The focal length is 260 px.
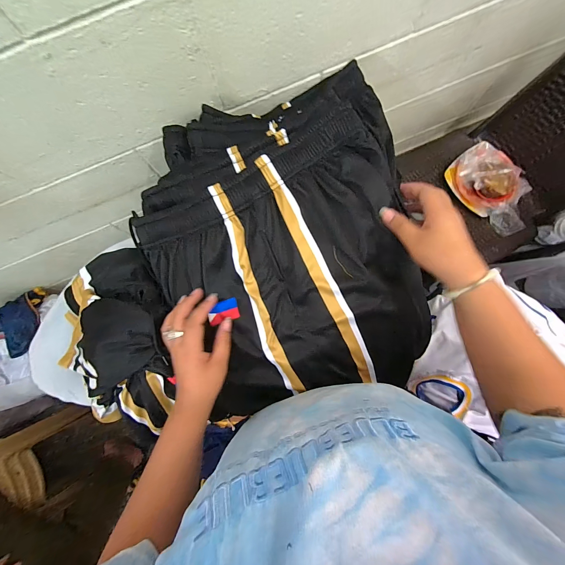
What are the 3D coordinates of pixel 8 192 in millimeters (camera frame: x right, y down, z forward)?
(-532, -175, 508)

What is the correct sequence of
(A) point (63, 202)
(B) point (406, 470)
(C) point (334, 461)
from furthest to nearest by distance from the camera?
(A) point (63, 202), (C) point (334, 461), (B) point (406, 470)

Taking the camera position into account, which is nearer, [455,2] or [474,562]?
[474,562]

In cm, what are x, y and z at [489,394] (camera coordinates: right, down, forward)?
(24.1, 13.0, 30.4)

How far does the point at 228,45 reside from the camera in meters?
0.410

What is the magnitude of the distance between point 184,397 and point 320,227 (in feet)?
0.927

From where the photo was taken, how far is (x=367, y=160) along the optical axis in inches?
13.45

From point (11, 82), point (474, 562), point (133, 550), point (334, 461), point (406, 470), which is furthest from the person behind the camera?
point (11, 82)

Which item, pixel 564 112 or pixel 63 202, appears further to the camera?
pixel 564 112

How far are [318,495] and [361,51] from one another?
0.698 meters

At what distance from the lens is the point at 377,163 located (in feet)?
1.119

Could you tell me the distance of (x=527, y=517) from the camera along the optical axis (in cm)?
13.7

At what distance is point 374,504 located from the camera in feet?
0.546

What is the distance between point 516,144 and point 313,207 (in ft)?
2.993

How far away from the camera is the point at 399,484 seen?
168 mm

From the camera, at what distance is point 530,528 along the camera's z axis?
0.134 meters

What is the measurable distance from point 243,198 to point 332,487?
32.3 cm

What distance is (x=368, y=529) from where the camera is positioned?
16.1 centimetres

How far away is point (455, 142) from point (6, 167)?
121.9cm

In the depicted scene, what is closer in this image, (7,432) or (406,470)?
(406,470)

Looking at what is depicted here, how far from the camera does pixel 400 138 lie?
914mm

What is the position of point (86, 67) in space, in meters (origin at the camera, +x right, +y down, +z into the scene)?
(-0.276, -0.303, 0.370)

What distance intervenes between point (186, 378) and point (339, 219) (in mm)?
286
